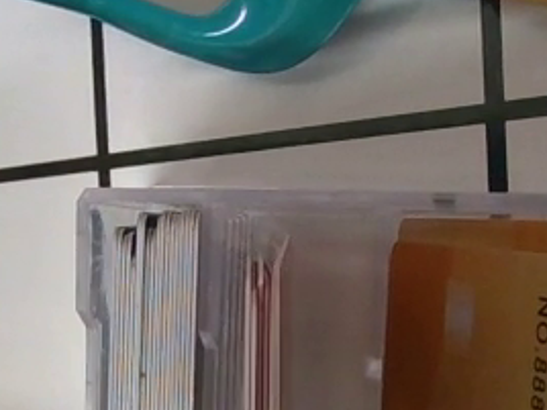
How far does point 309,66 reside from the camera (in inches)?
7.23

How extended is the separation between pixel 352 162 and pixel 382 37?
27mm

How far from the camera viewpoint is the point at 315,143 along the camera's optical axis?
18.2cm

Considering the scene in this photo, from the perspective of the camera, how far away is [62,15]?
218 mm

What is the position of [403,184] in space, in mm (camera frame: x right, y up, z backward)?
(27, 4, -172)

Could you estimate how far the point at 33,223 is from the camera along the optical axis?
8.69 inches

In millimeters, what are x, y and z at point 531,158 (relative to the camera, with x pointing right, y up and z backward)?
(51, 9, -160)

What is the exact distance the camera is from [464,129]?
167 millimetres

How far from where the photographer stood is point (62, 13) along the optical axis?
21.8cm

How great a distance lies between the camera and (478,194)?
0.541ft

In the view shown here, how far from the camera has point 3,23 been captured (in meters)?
0.228

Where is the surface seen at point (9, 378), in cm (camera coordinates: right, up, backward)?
(-7.5, -4.9, -22.4)

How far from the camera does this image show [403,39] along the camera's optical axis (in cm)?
17.4
